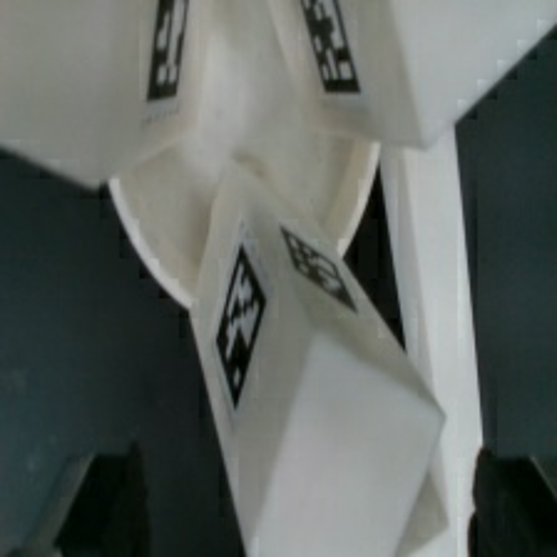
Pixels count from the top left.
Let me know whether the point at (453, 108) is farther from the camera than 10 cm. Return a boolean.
False
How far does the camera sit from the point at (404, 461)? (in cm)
Roughly 9.1 cm.
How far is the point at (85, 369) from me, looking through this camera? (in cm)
Roughly 17.9 cm.
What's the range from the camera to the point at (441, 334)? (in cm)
Roughly 17.0 cm.
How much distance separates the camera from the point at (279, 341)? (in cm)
Roughly 9.2 cm.
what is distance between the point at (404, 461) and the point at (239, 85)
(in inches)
Roughly 4.0 in.
